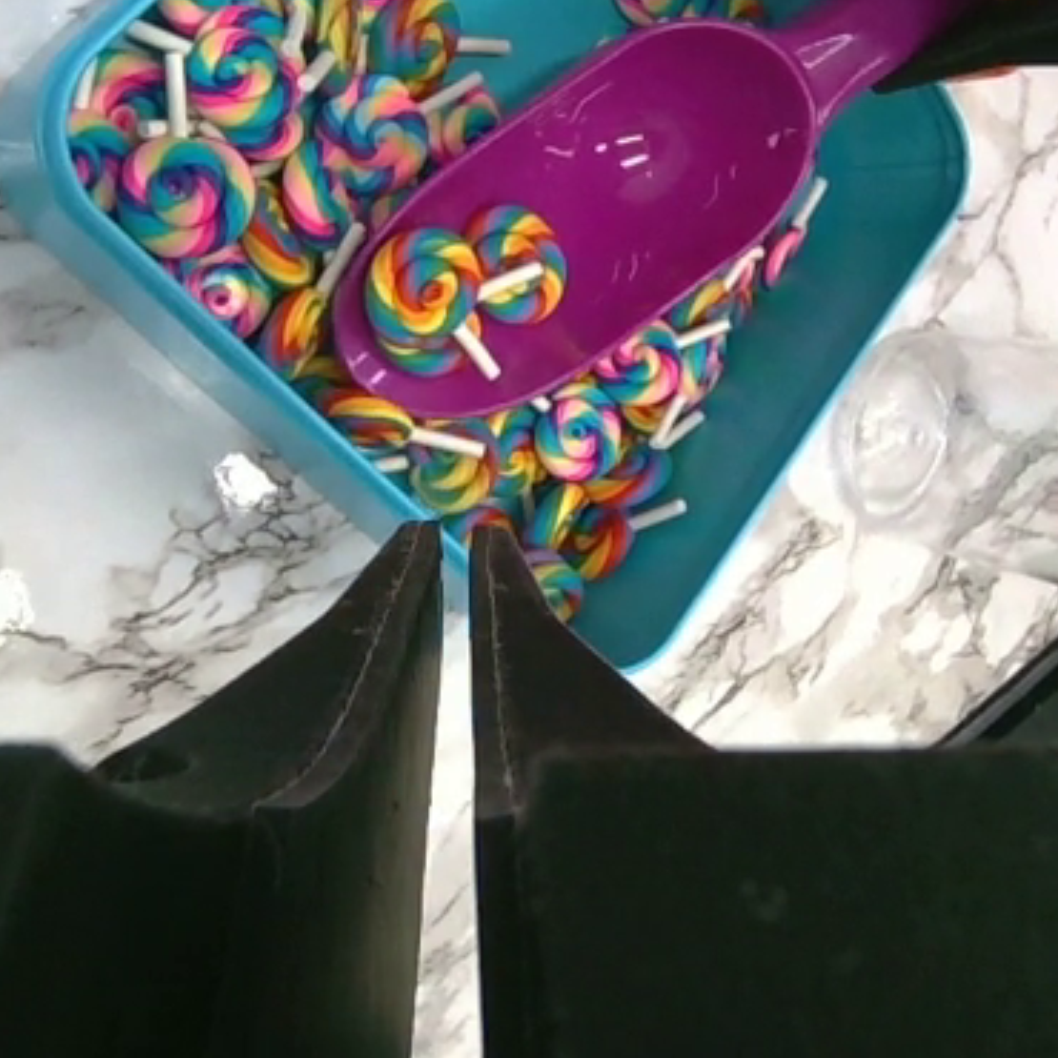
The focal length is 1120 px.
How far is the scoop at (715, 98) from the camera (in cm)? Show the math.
Actual span ≈ 5.0 cm
Endpoints: (661, 27), (791, 197)
Apparent span = √((791 − 661)² + (197 − 27)²) = 214 px
Depth = focal length × actual span ÷ apparent span = 1120 × 5.0 ÷ 214 = 26.2 cm
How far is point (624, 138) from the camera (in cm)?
27.1
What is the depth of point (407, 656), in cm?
10.8
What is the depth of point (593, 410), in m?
0.30
